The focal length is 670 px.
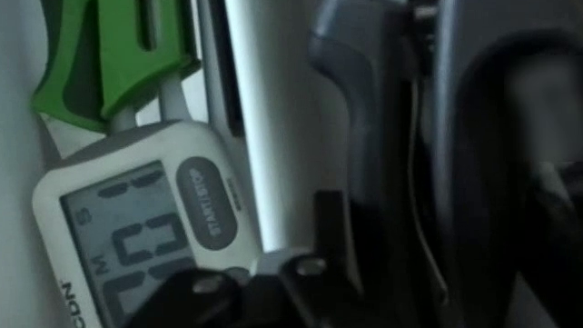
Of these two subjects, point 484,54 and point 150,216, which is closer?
point 484,54

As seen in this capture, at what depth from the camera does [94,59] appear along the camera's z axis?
0.689 feet

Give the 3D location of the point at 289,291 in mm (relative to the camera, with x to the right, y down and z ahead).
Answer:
(0, 23, 118)

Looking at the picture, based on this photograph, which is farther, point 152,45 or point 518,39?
point 152,45

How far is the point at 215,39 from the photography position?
0.198 meters

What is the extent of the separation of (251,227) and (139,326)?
0.278 ft

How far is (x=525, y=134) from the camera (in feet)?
0.486

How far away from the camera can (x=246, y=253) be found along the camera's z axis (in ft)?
0.614

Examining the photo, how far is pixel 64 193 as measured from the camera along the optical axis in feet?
0.657

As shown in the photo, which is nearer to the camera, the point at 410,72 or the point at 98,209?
the point at 410,72

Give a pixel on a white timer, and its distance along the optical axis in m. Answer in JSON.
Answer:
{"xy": [139, 228], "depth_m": 0.195}

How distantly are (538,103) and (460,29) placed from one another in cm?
2.6

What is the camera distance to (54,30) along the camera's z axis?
0.693ft

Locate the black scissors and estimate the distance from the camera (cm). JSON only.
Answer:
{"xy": [480, 46], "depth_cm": 13.6}

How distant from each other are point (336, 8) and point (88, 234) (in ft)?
0.338

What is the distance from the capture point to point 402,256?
14.7 cm

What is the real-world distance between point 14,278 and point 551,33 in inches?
6.32

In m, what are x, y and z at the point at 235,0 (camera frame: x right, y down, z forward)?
(-0.014, -0.040, 0.163)

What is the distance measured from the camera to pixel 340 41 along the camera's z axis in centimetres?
14.9
